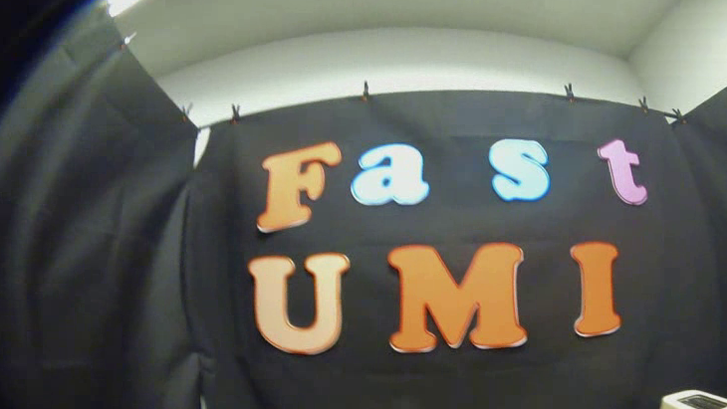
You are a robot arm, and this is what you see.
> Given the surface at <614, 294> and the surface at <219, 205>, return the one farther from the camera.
The surface at <219, 205>.
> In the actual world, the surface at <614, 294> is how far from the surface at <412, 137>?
84.7 cm.
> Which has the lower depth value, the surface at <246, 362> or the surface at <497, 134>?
The surface at <246, 362>.
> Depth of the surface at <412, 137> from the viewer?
101.8 cm.
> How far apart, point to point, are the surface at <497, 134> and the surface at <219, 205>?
96.6 cm.
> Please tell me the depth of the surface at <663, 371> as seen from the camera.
51.9 cm.
